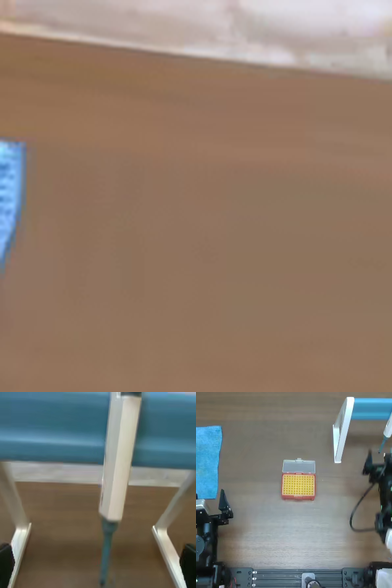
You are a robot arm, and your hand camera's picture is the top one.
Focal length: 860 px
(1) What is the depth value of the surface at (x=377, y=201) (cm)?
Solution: The camera is 49.7 centimeters from the surface at (x=377, y=201).
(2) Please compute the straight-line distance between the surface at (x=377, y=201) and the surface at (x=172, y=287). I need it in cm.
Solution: It comes to 15.2 centimeters.
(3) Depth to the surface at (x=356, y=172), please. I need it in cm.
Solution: About 51.9 centimeters from the camera.
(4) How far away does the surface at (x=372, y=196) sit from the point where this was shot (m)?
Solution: About 0.499 meters from the camera.
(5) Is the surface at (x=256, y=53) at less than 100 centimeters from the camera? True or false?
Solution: True
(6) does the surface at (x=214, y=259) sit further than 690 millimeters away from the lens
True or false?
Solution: False
